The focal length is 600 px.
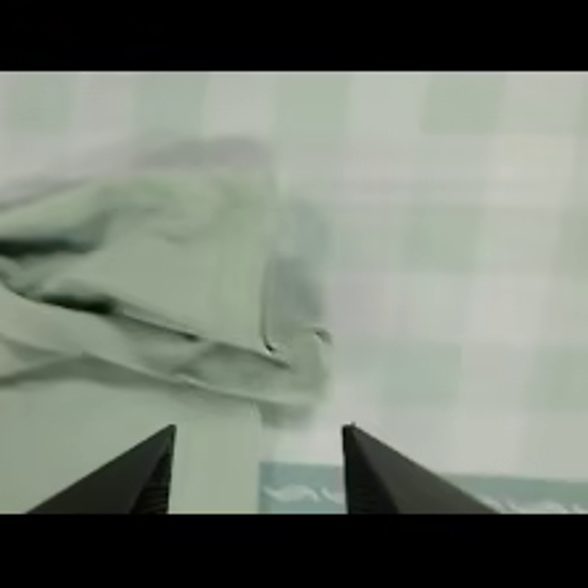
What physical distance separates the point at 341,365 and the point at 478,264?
9.3 centimetres

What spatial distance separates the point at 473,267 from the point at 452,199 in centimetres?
3.9

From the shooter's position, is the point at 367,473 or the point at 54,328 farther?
the point at 54,328

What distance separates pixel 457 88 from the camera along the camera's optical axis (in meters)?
0.337

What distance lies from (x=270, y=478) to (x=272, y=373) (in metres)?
0.063

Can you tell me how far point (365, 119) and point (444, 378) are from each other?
0.150 m

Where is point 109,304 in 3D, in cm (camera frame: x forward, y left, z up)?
(35.1, 10.9, -0.6)

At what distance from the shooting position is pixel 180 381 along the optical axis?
0.352m

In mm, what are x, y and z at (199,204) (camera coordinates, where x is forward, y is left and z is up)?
(347, 55, 51)

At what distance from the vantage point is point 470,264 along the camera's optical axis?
339 mm

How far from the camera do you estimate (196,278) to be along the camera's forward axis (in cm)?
34.9

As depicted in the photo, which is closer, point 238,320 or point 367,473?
point 367,473

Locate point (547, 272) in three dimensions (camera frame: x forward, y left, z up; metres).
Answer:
(0.337, -0.136, 0.011)

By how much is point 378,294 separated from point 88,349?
17.2 cm

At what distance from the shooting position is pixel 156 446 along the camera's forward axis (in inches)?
6.63

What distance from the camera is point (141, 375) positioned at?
1.158ft

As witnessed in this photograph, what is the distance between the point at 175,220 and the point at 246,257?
1.84 inches

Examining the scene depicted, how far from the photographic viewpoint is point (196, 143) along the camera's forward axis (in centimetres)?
34.6

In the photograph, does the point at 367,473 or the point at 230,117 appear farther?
the point at 230,117

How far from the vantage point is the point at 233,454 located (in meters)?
0.353

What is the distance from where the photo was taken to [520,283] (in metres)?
0.338
